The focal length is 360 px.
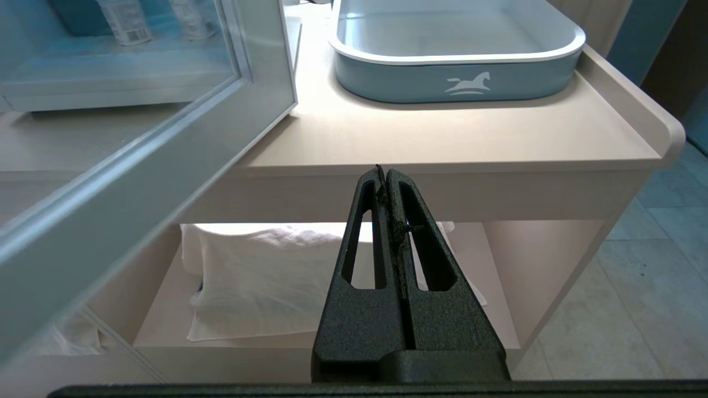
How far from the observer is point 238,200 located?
1.390 feet

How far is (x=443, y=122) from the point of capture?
437 mm

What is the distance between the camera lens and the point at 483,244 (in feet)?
3.009

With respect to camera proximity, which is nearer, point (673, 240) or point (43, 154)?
point (43, 154)

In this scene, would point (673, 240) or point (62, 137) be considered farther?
point (673, 240)

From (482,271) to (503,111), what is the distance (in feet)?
1.692

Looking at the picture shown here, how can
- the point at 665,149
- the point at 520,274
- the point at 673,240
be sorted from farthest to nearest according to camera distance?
the point at 673,240, the point at 520,274, the point at 665,149

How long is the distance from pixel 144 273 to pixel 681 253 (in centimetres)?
178.9

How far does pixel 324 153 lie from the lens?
0.400 m

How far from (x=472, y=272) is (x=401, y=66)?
0.590 m

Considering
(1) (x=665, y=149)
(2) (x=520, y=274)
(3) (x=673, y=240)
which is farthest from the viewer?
(3) (x=673, y=240)

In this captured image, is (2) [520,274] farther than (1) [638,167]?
Yes

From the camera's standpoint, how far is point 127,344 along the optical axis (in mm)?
753

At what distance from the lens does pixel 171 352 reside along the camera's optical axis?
0.781 meters

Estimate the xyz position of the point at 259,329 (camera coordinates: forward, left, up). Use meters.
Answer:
(0.770, 0.206, -0.282)

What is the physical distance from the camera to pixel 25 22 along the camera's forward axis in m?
0.471

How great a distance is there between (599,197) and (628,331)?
1027 mm

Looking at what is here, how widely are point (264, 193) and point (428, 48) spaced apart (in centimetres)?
36.9

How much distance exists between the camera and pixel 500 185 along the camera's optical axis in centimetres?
40.8

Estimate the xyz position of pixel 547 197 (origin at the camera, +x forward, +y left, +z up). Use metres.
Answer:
(0.425, -0.230, 0.002)

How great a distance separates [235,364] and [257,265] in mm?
292

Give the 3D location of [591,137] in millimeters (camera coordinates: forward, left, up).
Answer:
(406, -271, 70)

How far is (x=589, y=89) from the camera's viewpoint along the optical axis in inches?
18.88
